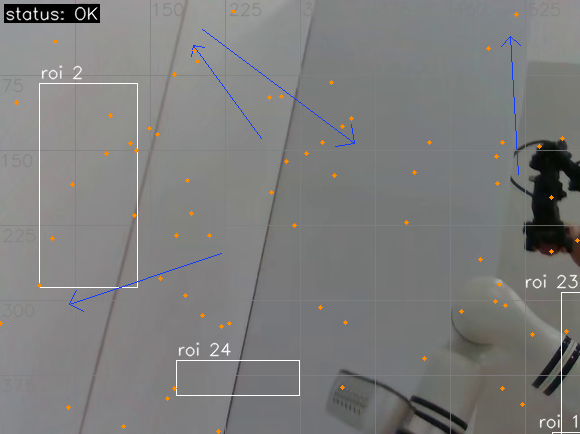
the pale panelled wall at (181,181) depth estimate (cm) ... 71.7
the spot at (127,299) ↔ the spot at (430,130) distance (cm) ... 59.7
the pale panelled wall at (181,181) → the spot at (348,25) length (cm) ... 52.4
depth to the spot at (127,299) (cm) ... 64.2
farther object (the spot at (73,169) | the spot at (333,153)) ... spot at (333,153)
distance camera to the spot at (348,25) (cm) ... 104.8
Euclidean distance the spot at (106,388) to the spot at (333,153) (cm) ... 56.6
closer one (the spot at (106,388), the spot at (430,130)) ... spot at (106,388)
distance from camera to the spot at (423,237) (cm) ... 93.0
